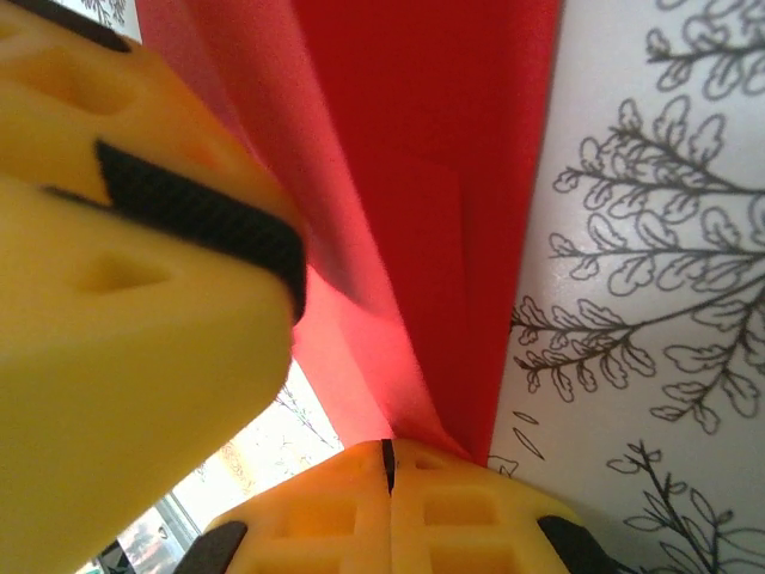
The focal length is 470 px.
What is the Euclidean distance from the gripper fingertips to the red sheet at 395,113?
The distance separating the red sheet from the fingertips is 2.6 inches.

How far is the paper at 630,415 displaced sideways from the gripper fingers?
In the left-right direction, the paper at 630,415 is displaced from the claw by 1.1 inches to the right.

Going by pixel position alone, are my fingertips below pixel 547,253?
Yes.

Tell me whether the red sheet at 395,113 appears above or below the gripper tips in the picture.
In the picture, the red sheet at 395,113 is above the gripper tips.

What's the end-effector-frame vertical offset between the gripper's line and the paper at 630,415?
From the hand camera's perspective, the paper at 630,415 is offset from the gripper centerline by 1.3 inches up.

